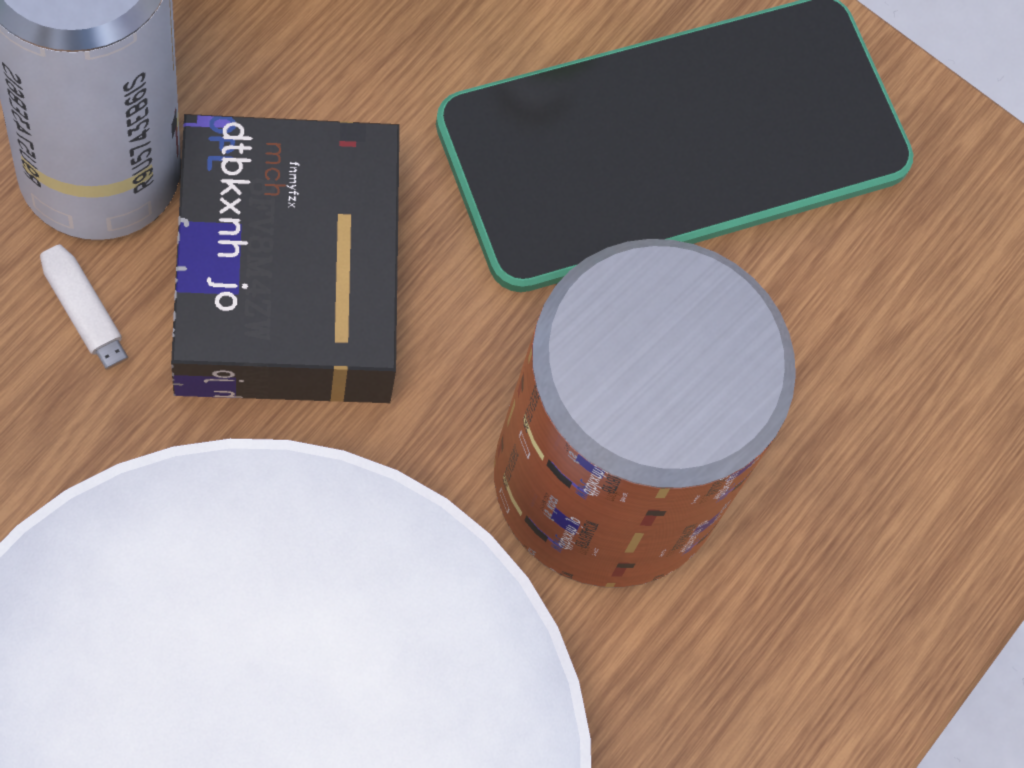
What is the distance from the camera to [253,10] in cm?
77.1

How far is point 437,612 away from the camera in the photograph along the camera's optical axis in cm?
68.2

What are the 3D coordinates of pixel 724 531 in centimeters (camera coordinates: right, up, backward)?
(6.8, -4.7, -72.4)

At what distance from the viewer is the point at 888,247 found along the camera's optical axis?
766 millimetres

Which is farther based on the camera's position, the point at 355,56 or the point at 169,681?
the point at 355,56

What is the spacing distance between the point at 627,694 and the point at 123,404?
18.3 centimetres

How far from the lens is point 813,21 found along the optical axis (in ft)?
2.574

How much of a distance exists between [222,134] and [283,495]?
0.401 ft

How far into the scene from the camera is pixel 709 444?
61.5 centimetres

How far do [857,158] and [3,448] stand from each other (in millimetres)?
299

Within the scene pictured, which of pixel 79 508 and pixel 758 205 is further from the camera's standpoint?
pixel 758 205

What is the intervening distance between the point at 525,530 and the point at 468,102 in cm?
15.4

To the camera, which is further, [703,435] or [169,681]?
[169,681]

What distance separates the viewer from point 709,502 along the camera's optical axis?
0.638m

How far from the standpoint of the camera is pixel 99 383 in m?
0.717

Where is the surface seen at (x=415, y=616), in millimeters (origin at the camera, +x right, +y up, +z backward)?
(-29, -71, -685)

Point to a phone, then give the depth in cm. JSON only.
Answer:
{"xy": [672, 140], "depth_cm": 76.2}

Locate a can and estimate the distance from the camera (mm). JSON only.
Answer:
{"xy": [641, 410], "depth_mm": 616}

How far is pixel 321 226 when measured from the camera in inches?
28.02
